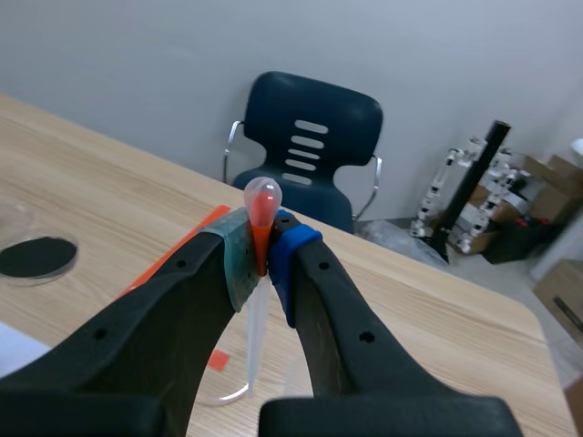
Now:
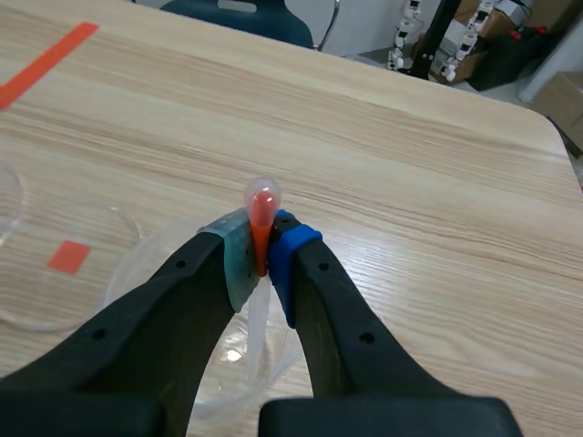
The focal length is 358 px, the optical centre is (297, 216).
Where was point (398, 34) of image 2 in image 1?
[420, 209]
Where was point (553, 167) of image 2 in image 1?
[533, 349]
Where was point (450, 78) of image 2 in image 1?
[465, 250]
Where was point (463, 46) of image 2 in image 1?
[476, 226]
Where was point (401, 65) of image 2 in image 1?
[422, 233]
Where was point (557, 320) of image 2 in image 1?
out of view
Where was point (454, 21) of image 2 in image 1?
[468, 204]
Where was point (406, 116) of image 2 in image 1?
[426, 295]
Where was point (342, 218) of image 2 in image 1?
hidden
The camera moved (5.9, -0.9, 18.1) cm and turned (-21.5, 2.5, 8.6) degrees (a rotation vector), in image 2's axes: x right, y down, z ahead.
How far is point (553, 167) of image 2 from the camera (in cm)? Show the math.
In image 1: (533, 349)
Lens distortion: small
Corrected for the turn = (533, 349) rotated by (21.5, -2.5, -8.6) degrees = (507, 175)
Disparity in x = 507 - 553 = -46 px
Pixels from centre = 507 - 297 = 210 px
Depth = (focal length × move right - pixels from centre × move ahead) / disparity = (358 × 5.9 - 210 × 18.1) / (-46) = (2112.2 - 3801) / (-46) = -1688.8 / (-46) = 36.7 cm
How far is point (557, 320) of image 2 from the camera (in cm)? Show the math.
In image 1: out of view, so can't triangulate
Estimated depth ≈ 26.8 cm
